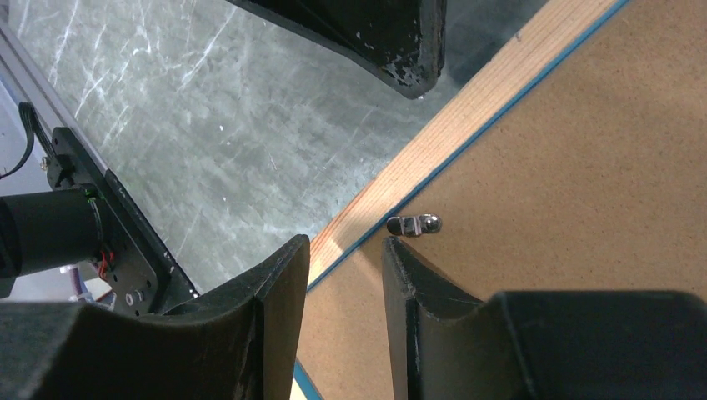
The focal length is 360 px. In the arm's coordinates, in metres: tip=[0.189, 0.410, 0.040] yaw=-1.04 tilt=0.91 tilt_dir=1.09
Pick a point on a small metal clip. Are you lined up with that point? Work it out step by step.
Small metal clip: pixel (408, 227)
Spot straight below the gripper: (359, 239)
Gap right in the image ≈ 0.022 m
Gap up in the image ≈ 0.007 m
Image right, in the arm's axes = (cos(yaw), sin(yaw)) = (cos(-1.04), sin(-1.04)) = (0.506, -0.862)
Image up, in the arm's axes = (-sin(yaw), cos(yaw)) = (0.862, 0.506)
Move = gap right × image right + gap up × image up = 0.022 × (0.506, -0.862) + 0.007 × (0.862, 0.506) = (0.017, -0.015) m
Goal = tip + move = (0.189, 0.410) + (0.017, -0.015) = (0.206, 0.395) m
Length of the move = √(0.017² + (-0.015)²) = 0.023 m
Lined up (within 0.02 m)? 0.023 ≥ 0.02, so no
